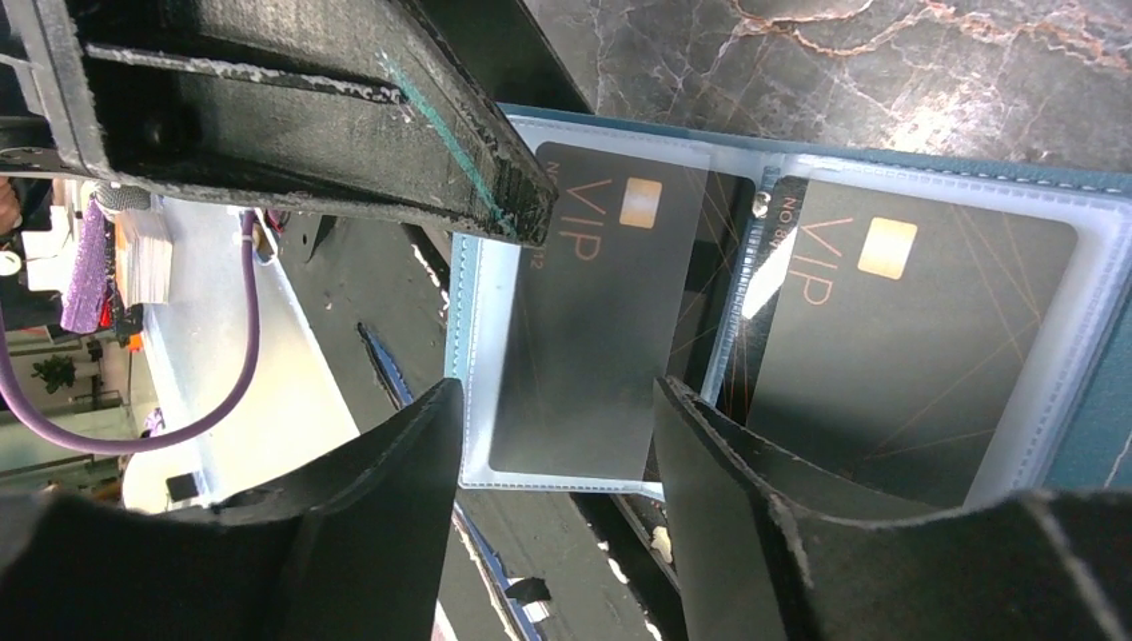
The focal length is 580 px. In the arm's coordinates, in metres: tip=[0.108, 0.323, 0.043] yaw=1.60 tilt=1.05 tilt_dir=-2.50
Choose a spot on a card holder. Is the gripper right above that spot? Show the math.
Card holder: pixel (584, 453)
Spot straight below the gripper: (558, 388)
Error right in the picture ≈ 0.008 m
Error up in the picture ≈ -0.016 m
Picture right, in the arm's axes = (cos(yaw), sin(yaw)) = (cos(1.60), sin(1.60)) = (-0.029, 1.000)
Picture up, in the arm's axes = (-sin(yaw), cos(yaw)) = (-1.000, -0.029)
Move = error right × picture right + error up × picture up = 0.008 × (-0.029, 1.000) + (-0.016) × (-1.000, -0.029) = (0.016, 0.008) m
New position = tip + move = (0.108, 0.323) + (0.016, 0.008) = (0.124, 0.331) m
Length of the move = √(0.016² + 0.008²) = 0.018 m
Lined up (within 0.02 m)? 0.018 < 0.02, so yes
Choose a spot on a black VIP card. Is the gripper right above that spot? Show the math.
Black VIP card: pixel (883, 350)
Spot straight below the gripper: (558, 388)
Error right in the picture ≈ 0.070 m
Error up in the picture ≈ 0.015 m
Picture right, in the arm's axes = (cos(yaw), sin(yaw)) = (cos(1.60), sin(1.60)) = (-0.029, 1.000)
Picture up, in the arm's axes = (-sin(yaw), cos(yaw)) = (-1.000, -0.029)
Move = error right × picture right + error up × picture up = 0.070 × (-0.029, 1.000) + 0.015 × (-1.000, -0.029) = (-0.017, 0.070) m
New position = tip + move = (0.108, 0.323) + (-0.017, 0.070) = (0.091, 0.393) m
Length of the move = √((-0.017)² + 0.070²) = 0.072 m
Lined up (within 0.02 m)? 0.072 ≥ 0.02, so no
